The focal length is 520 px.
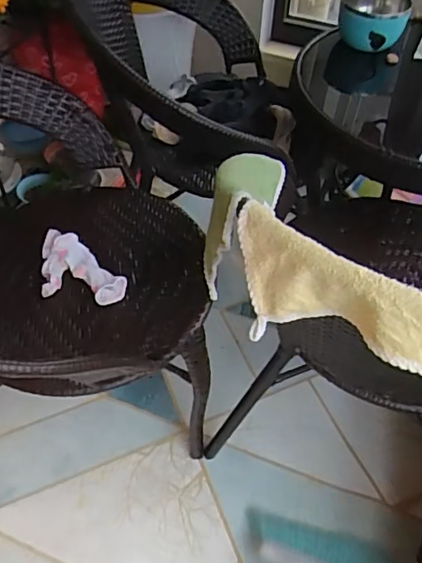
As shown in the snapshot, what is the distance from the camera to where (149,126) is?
1195 mm

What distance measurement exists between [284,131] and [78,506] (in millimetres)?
912

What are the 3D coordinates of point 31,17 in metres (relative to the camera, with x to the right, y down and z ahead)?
(-0.461, -0.679, 1.314)

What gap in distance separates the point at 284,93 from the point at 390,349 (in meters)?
0.913

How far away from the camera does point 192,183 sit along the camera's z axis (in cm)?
110.8

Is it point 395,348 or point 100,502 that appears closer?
point 395,348

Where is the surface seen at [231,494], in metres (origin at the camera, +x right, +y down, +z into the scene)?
(0.041, 0.436, 1.101)

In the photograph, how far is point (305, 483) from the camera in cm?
112.1

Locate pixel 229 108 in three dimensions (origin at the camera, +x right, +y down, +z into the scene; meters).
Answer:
(0.044, -0.408, 1.220)

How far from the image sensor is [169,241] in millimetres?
1013

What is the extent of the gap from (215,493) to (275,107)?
87.5cm

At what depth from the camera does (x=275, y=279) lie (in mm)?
575

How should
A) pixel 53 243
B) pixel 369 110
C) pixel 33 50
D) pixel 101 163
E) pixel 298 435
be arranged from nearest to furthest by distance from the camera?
1. pixel 53 243
2. pixel 101 163
3. pixel 298 435
4. pixel 33 50
5. pixel 369 110

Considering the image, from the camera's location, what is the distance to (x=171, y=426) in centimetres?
117.9

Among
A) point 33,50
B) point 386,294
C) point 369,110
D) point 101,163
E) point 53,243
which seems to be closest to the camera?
point 386,294

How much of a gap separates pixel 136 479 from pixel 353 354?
611 mm

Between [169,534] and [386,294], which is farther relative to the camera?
[169,534]

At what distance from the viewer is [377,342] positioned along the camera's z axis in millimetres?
514

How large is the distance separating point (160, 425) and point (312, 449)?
33.9 centimetres

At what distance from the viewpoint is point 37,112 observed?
3.167ft

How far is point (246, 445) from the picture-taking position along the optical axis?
1.168 metres

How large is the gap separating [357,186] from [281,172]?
1.622 feet

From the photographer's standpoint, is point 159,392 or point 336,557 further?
point 159,392
